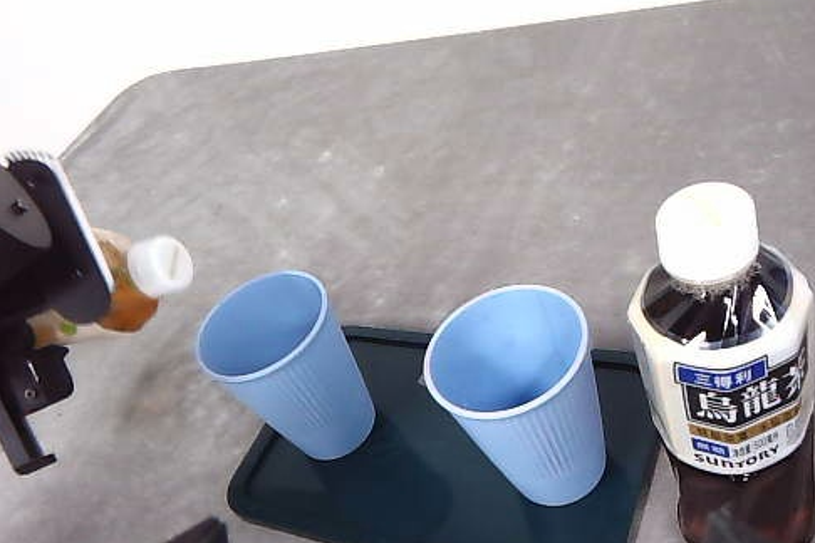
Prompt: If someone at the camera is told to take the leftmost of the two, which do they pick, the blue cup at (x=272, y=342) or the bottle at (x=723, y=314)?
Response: The blue cup

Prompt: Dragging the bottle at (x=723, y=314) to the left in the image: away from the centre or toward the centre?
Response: Toward the centre

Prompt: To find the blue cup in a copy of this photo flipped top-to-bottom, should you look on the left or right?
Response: Left

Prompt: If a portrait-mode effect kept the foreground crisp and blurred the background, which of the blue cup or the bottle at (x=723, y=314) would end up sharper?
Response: The bottle

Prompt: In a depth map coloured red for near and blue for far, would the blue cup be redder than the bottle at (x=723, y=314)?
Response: No

